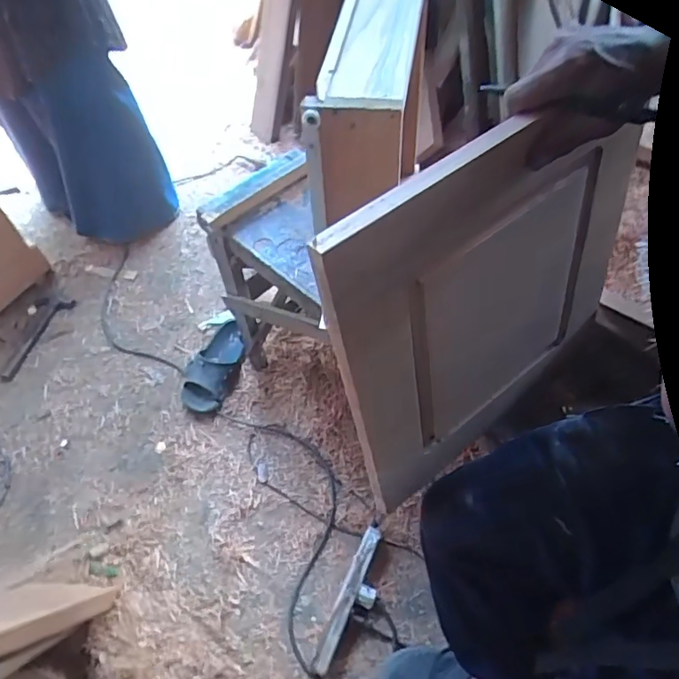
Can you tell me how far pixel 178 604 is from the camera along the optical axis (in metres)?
1.048

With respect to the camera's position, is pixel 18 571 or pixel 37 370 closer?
pixel 18 571

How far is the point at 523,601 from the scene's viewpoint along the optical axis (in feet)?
2.258

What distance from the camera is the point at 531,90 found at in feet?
1.351

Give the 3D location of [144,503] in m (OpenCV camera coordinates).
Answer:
(-0.429, 0.363, 1.177)

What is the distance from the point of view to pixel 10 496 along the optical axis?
119.5 cm

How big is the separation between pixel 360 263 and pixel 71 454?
112.8 cm

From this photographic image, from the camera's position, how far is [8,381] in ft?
4.502

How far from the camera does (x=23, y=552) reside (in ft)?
3.721

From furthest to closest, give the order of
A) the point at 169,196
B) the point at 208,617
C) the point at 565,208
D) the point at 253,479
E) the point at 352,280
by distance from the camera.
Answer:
the point at 169,196 > the point at 253,479 > the point at 208,617 > the point at 565,208 > the point at 352,280

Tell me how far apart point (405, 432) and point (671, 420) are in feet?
0.895

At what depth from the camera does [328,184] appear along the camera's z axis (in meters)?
0.554

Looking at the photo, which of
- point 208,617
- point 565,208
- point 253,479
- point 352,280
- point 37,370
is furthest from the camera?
point 37,370

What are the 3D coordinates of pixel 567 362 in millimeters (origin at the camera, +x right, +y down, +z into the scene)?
(327, 34, 763)

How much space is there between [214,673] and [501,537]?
26.38 inches

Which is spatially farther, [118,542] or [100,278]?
[100,278]

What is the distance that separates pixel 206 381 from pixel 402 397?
843 mm

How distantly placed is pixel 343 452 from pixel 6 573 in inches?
29.06

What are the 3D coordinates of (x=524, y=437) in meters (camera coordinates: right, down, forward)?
(0.219, 0.116, 0.631)

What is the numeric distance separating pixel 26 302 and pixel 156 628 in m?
1.028

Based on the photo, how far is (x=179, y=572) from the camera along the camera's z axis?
1085 mm

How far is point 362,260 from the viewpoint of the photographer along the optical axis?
376mm

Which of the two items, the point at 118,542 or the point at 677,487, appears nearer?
the point at 677,487
